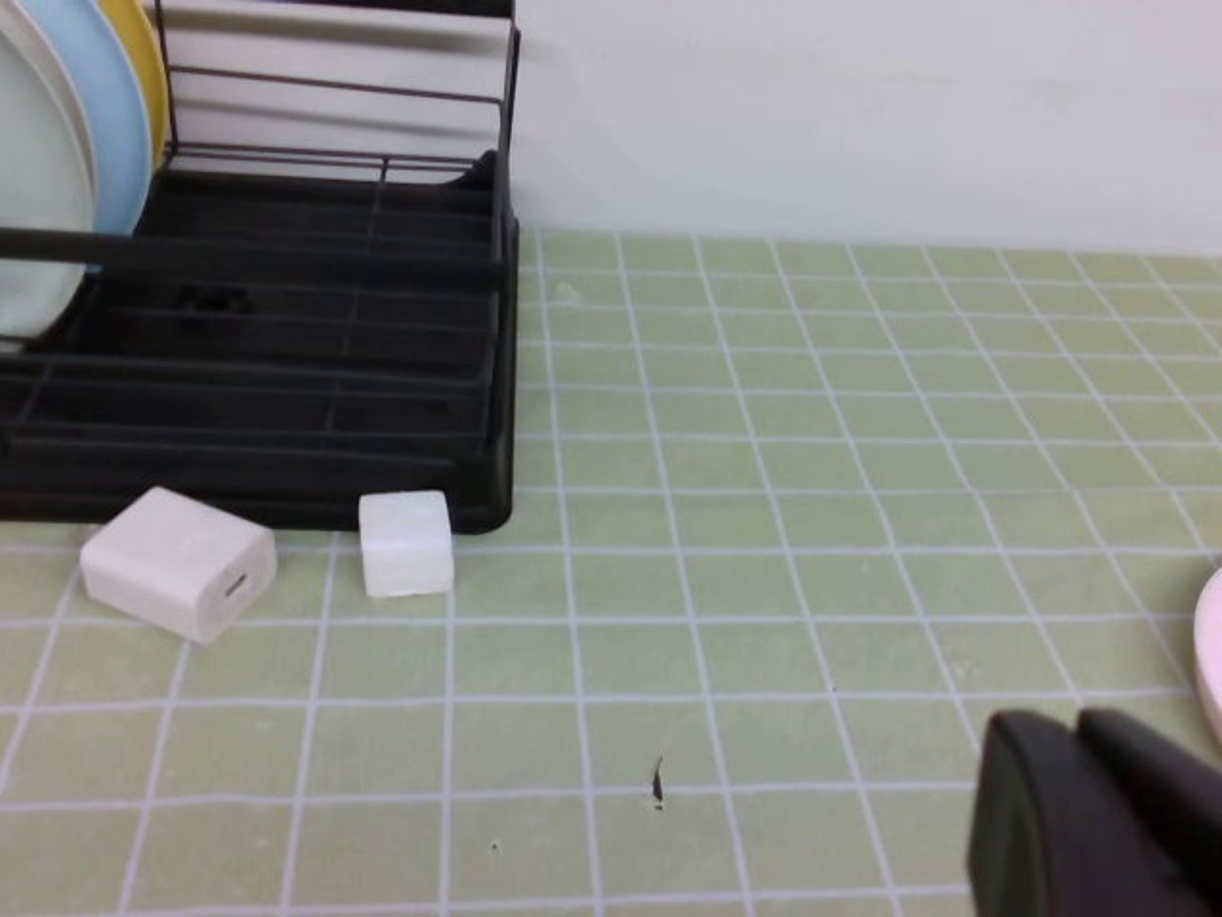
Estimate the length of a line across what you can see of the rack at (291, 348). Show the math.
True size ≈ 16.3 cm
Opposite edges: (42, 260), (515, 266)
Apparent size = √((515 - 42)² + (266 - 260)²) = 473 px
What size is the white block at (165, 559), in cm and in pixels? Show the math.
True size ≈ 6.2 cm
Opposite edges: (99, 534), (259, 595)
Apparent size = √((259 - 99)² + (595 - 534)²) = 171 px
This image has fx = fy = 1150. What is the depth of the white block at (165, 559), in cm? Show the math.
Distance = focal length × true size / apparent size = 1150 × 6.2 / 171 = 41.7 cm
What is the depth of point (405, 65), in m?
0.670
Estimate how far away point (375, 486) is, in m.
0.477
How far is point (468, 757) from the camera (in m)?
0.409
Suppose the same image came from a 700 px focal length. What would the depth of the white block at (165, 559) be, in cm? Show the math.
Distance = focal length × true size / apparent size = 700 × 6.2 / 171 = 25.4 cm
